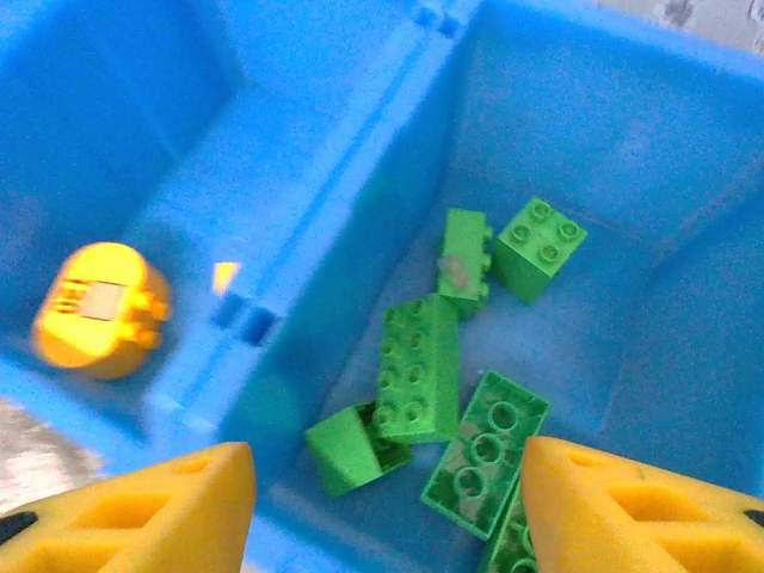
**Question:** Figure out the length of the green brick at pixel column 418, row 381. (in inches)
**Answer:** 2.5 in

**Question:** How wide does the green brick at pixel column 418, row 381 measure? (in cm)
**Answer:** 3.5 cm

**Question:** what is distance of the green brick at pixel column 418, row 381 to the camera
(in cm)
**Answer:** 20.0 cm

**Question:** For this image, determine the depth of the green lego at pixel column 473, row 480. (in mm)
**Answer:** 200 mm

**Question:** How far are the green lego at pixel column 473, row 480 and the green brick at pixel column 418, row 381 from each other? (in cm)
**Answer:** 4.9 cm

